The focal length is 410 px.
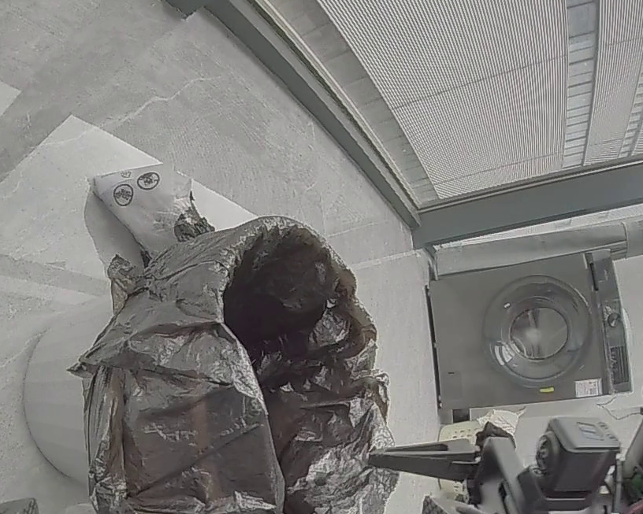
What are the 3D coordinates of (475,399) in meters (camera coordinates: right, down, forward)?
(0.665, 0.578, 1.651)

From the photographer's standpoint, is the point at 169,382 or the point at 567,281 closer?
the point at 169,382

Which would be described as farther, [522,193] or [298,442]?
[522,193]

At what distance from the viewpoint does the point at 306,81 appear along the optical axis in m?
0.969

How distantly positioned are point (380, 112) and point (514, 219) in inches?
31.22

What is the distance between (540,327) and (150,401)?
5.961 feet

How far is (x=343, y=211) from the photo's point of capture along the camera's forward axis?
3.632 feet

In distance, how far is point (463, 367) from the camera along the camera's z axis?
169.7 cm

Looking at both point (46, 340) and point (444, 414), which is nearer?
point (46, 340)

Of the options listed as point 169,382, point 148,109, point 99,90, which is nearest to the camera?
point 169,382

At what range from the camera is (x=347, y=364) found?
0.335 meters

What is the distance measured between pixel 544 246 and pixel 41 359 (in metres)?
1.976

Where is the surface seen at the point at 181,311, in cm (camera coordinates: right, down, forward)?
(-6.3, 2.4, 17.7)

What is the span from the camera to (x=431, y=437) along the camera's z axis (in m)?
1.550

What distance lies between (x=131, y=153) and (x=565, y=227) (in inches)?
73.88

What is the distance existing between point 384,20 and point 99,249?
81.8cm

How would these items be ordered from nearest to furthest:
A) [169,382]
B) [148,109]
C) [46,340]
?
[169,382] < [46,340] < [148,109]

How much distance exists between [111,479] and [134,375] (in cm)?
4.7

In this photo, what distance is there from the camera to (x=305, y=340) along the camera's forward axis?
0.345m

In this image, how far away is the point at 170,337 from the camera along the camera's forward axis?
16.8 cm

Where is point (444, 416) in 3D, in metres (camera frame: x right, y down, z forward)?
(0.565, 0.692, 1.744)

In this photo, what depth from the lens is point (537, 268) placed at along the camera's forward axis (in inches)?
65.47

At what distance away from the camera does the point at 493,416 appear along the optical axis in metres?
1.547
